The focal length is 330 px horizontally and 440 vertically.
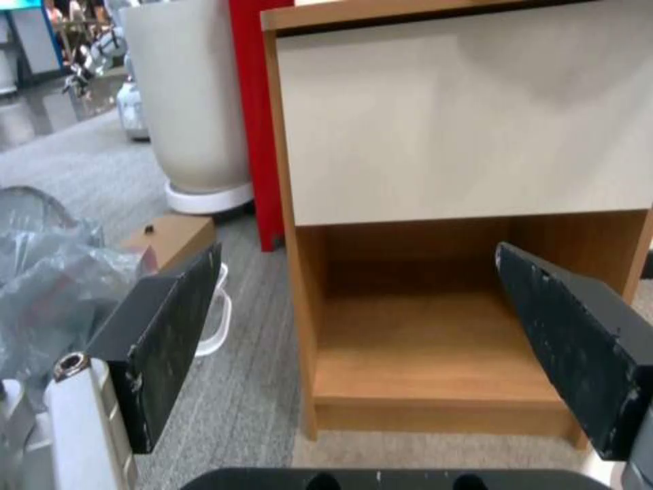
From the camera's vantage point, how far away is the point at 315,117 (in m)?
0.324

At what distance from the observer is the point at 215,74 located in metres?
0.881

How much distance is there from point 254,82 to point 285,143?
50.1cm

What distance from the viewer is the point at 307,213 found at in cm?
36.6

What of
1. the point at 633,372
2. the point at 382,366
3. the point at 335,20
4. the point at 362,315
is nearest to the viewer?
the point at 633,372

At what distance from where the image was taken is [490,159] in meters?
0.321

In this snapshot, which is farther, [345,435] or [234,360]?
[234,360]

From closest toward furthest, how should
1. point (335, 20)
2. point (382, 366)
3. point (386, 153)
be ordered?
point (335, 20) → point (386, 153) → point (382, 366)

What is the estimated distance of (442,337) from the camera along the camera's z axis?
0.534 meters

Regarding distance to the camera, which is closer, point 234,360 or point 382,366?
point 382,366

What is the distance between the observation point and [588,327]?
0.267ft

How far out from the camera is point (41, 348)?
573 mm

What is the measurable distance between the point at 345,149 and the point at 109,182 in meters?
1.569

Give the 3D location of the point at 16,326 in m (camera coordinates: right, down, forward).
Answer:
(-0.509, 0.098, 0.543)

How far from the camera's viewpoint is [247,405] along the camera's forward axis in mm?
563

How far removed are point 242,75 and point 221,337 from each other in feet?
1.479

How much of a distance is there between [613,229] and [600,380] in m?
0.406

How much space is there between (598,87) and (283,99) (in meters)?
0.281

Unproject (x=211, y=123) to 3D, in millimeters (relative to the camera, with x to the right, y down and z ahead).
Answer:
(-320, -255, 920)

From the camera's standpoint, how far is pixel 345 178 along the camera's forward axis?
345mm

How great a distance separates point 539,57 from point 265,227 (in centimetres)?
71.8

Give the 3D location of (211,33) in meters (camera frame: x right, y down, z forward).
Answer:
(-0.296, -0.408, 0.845)
